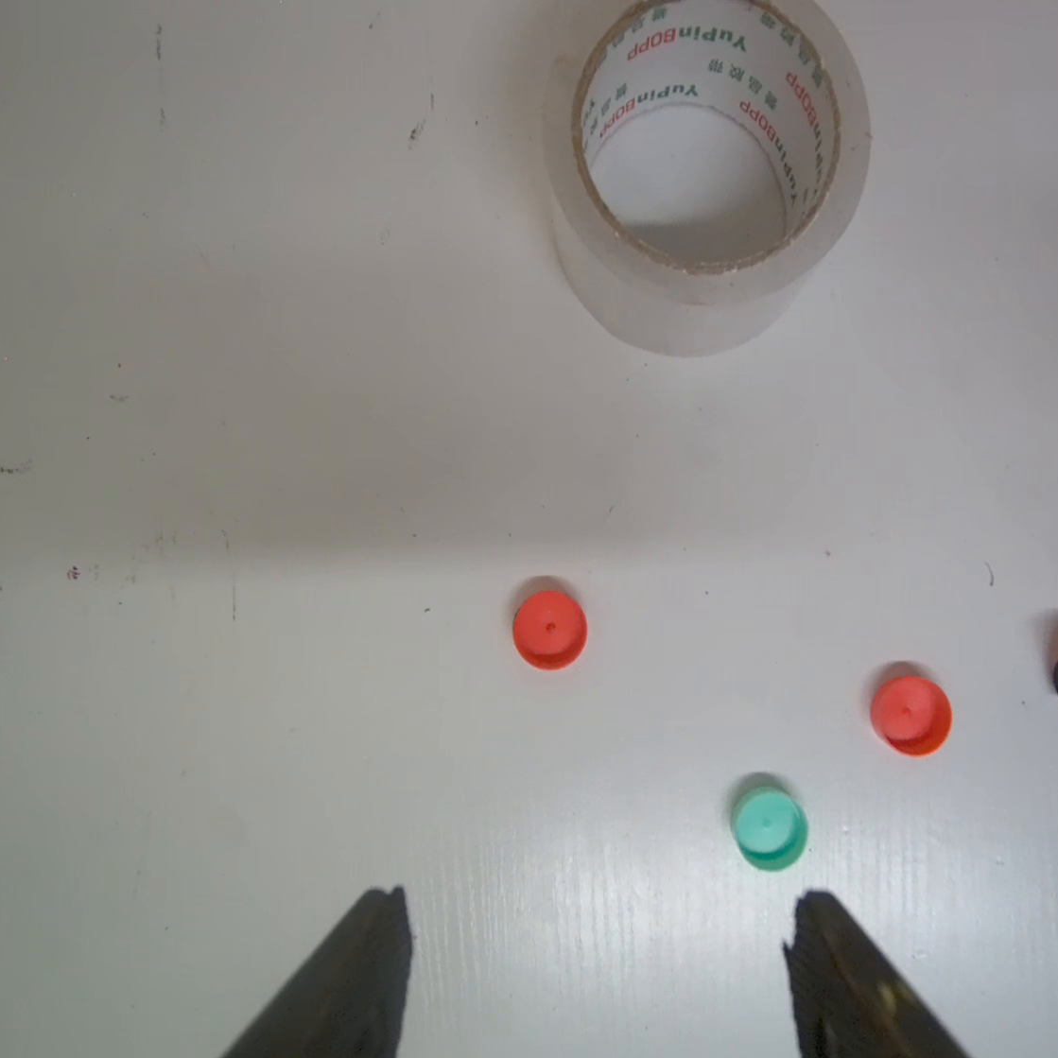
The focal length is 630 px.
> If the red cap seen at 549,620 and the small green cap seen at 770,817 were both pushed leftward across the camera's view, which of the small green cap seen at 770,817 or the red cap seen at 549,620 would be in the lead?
The red cap.
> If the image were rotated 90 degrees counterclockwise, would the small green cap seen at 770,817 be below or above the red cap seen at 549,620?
Above.
